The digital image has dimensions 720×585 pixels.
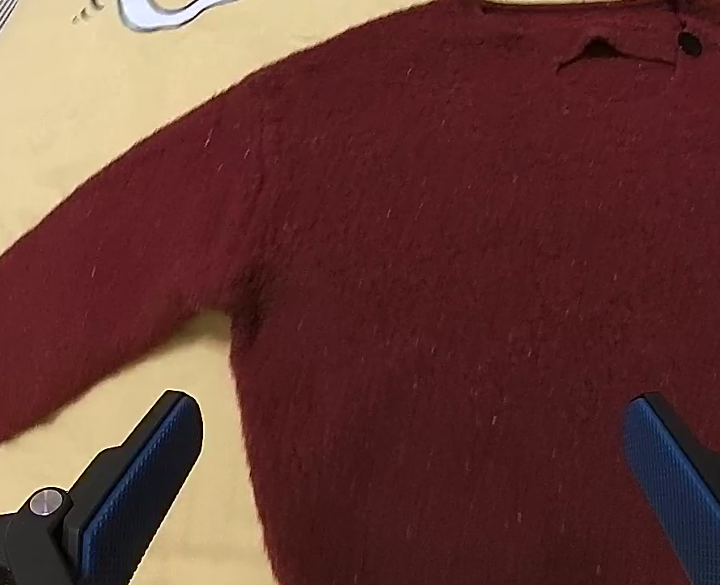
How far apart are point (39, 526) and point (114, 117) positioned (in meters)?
0.405

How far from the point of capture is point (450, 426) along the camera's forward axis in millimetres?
231

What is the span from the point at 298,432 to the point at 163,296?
0.118 m

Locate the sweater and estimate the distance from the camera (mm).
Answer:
(568,287), 241 mm

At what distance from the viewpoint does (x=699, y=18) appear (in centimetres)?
27.6

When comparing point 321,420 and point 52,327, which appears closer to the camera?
point 321,420

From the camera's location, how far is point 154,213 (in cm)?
31.3

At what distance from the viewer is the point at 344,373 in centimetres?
25.1

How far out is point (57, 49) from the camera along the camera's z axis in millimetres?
478

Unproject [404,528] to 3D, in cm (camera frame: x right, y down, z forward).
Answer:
(1.9, 11.3, 22.0)

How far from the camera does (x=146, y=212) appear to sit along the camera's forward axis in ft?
1.034

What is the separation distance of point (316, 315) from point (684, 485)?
20.8 centimetres

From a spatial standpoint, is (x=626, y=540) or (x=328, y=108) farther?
(x=328, y=108)

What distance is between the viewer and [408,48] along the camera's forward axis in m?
0.310

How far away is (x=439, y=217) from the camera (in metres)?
0.269

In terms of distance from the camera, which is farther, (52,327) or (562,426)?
(52,327)

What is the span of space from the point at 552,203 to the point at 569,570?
19.3 cm

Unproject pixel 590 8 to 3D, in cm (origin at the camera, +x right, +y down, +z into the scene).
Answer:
(17.0, -21.3, 30.3)
